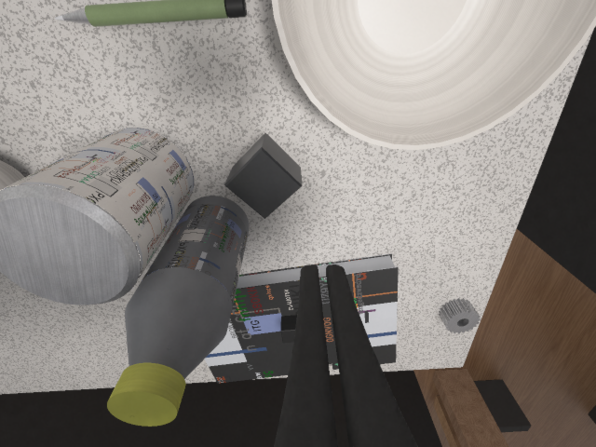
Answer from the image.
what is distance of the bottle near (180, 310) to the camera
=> Along the camera's viewing axis, the bottle near (180, 310) is 0.153 meters out.
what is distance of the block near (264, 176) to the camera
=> Along the camera's viewing axis, the block near (264, 176) is 0.202 meters out.
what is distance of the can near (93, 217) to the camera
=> Along the camera's viewing axis, the can near (93, 217) is 0.134 meters out.
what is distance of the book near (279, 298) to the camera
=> Along the camera's viewing axis, the book near (279, 298) is 0.287 meters out.
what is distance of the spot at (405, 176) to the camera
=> Along the camera's viewing axis, the spot at (405, 176) is 0.246 meters out.
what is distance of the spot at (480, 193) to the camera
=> Along the camera's viewing axis, the spot at (480, 193) is 0.256 meters out.
